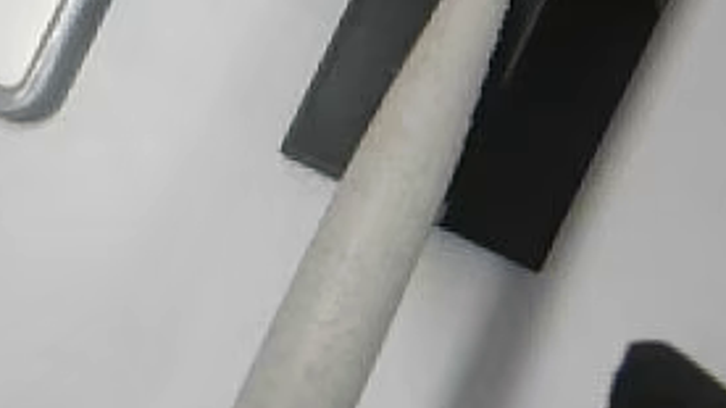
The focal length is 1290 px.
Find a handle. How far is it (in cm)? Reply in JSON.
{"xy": [314, 367], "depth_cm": 21.1}
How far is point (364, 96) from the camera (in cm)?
35.6
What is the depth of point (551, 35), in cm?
34.9
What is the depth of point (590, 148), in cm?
34.7
